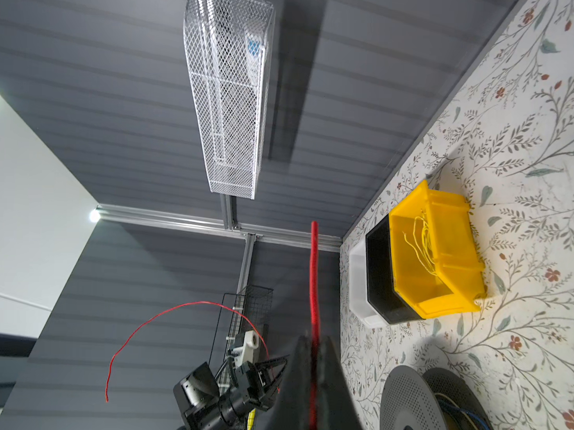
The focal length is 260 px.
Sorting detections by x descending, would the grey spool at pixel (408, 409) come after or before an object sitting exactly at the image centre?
before
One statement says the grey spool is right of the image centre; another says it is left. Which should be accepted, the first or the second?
the first
